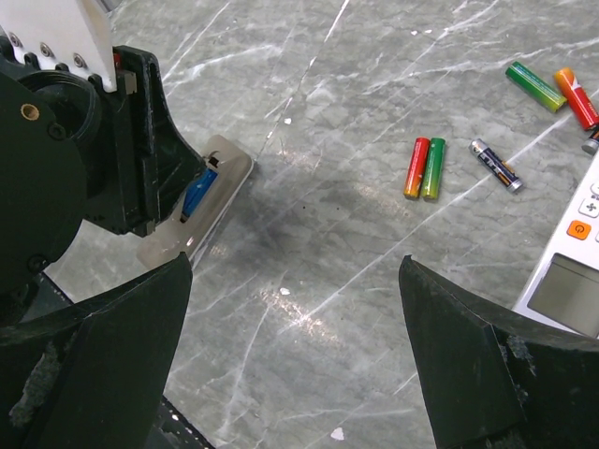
**Question:** Suppose a tracker confused the two and placed the batteries seen at (419, 168) at the wider white remote seen at (566, 282)'s location. In the image, is its error toward the right or left?
**Answer:** right

**Question:** Counting sideways only, which of the batteries seen at (419, 168) or the wider white remote seen at (566, 282) sits farther from the right side of the frame?
**Answer:** the batteries

**Question:** If y coordinates were measured upward from the bottom edge of the photo, which of the batteries seen at (419, 168) or the wider white remote seen at (566, 282) would have the larger y?
**Answer:** the batteries

